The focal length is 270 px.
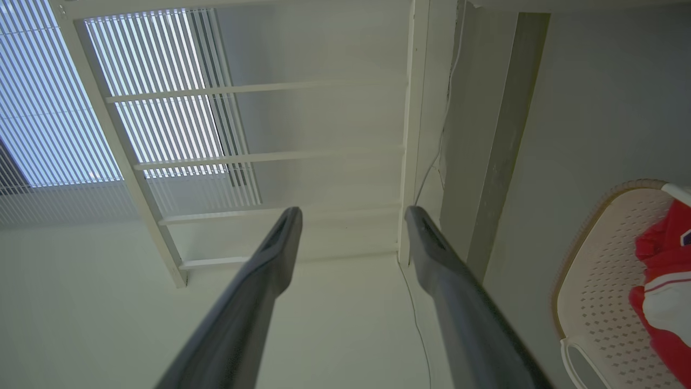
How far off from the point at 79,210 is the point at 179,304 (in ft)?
2.140

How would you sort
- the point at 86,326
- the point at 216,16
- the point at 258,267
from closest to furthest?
the point at 258,267 < the point at 216,16 < the point at 86,326

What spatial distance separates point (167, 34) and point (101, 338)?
43.10 inches

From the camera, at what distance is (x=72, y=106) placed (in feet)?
2.992

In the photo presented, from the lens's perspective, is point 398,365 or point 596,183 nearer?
point 596,183

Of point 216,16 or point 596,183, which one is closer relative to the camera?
point 596,183

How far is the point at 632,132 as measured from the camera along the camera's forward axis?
1.285 feet

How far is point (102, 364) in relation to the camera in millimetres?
909

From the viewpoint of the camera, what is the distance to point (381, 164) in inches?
41.94

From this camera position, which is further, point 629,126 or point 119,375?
point 119,375

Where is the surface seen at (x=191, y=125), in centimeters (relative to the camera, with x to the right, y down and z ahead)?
(-48.7, -21.7, 83.2)

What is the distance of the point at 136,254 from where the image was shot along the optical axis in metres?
1.067

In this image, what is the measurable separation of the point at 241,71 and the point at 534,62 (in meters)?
0.845

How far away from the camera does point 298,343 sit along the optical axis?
92.9cm

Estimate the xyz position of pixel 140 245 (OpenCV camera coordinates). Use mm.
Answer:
(-854, 217, 1080)

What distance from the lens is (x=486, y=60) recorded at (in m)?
0.645

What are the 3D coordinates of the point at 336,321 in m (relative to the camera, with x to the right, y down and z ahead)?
(-0.031, 0.463, 0.951)

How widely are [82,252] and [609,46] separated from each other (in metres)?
1.748

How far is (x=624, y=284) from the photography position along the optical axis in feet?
1.233

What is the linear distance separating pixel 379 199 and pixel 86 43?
3.373ft

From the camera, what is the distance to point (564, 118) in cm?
51.7

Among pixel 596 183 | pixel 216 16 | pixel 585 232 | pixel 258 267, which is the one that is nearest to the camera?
pixel 258 267

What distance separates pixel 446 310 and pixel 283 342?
101.9 centimetres
